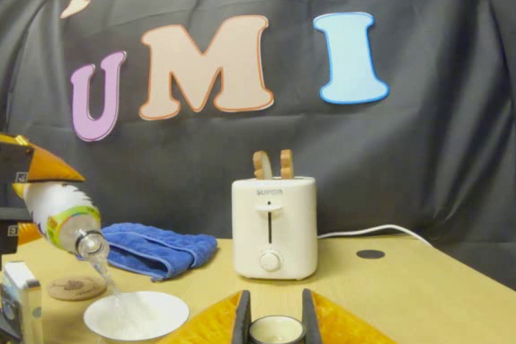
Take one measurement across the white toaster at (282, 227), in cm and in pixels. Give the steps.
Actual span ≈ 13.6 cm
Opposite edges: (232, 229), (316, 227)
Apparent span = √((316 - 232)² + (229 - 227)²) = 84 px
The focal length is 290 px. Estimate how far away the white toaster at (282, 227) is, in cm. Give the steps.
Depth = focal length · actual span / apparent span = 290 · 13.6 / 84 = 47.0 cm
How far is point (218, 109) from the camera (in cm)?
77.7
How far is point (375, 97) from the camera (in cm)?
70.4
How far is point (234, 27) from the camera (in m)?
0.763
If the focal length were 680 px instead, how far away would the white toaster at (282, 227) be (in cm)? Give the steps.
Depth = focal length · actual span / apparent span = 680 · 13.6 / 84 = 110.1 cm
